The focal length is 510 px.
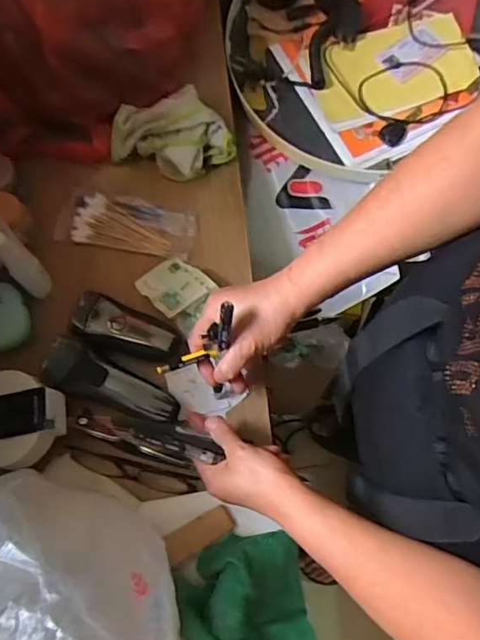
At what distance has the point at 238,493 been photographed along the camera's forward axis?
0.433m

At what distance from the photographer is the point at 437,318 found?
340 millimetres

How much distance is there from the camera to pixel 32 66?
60.0 centimetres

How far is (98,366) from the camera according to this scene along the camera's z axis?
20.60 inches

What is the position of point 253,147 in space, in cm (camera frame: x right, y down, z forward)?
(1.9, -20.5, 71.6)

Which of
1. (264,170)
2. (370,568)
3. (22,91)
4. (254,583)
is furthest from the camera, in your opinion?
(264,170)

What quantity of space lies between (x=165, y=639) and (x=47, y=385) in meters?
0.275

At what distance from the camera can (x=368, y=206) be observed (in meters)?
0.410

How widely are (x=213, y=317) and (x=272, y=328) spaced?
0.187ft

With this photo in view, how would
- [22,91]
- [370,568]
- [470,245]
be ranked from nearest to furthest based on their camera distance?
[370,568]
[470,245]
[22,91]

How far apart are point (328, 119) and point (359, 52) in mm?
115

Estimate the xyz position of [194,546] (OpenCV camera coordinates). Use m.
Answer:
(-0.045, 0.226, 0.470)

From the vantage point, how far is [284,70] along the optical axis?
2.442 feet

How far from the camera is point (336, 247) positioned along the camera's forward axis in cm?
42.7

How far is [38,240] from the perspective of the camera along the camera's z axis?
62.1 centimetres

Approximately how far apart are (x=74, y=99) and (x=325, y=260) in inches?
14.58

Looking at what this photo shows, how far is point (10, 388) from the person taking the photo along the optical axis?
514 mm

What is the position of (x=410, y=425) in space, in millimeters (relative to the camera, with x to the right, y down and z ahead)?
(118, 76, 344)

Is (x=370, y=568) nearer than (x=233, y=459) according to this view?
Yes

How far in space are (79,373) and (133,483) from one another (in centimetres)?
12.4

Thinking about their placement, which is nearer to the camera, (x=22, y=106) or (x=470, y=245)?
(x=470, y=245)

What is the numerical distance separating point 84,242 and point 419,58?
0.486 m
